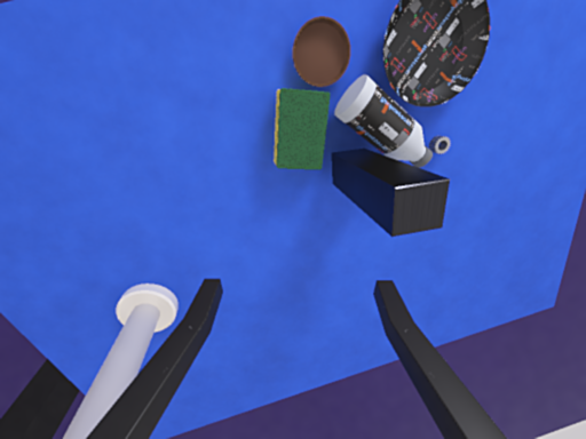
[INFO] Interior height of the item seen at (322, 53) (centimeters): 1.0 cm
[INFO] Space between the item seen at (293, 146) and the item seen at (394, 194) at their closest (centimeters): 2.3 cm
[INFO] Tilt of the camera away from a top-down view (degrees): 26°
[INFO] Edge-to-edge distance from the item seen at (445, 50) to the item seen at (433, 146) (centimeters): 5.1 cm
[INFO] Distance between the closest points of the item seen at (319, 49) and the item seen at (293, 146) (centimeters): 0.7 cm
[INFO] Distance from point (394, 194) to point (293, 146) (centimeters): 15.8 cm
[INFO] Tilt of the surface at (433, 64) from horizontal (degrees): 0°
